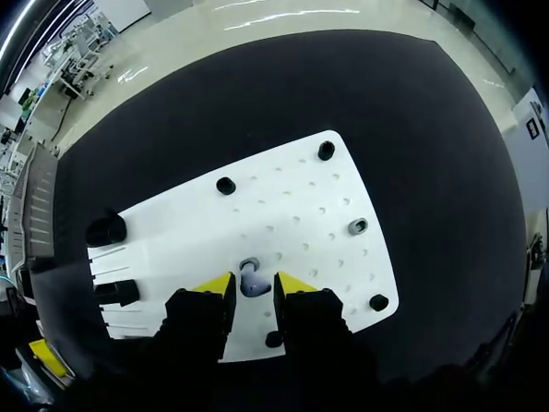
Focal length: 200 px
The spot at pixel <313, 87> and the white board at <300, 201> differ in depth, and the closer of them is the white board at <300, 201>.
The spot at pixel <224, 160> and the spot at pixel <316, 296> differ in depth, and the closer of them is the spot at pixel <316, 296>.
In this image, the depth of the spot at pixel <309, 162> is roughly 0.146 m.
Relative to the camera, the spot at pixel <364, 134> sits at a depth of 0.151 m.
